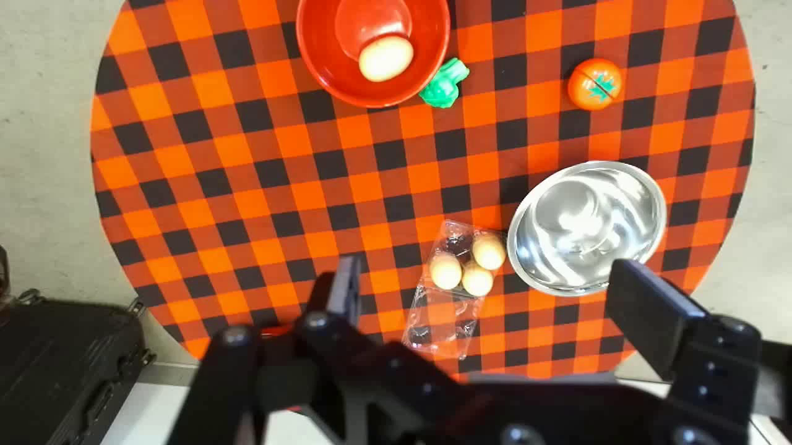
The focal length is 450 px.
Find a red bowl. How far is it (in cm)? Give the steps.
Pixel: (328, 36)
Endpoints: (301, 54), (445, 54)
Apparent size = 445 - 301 = 144 px
True size ~ 15.8 cm
Distance from the camera = focal length * true size / apparent size = 450 * 15.8 / 144 = 49.4 cm
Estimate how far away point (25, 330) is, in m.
1.341
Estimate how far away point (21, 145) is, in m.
1.237
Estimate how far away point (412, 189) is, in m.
0.637
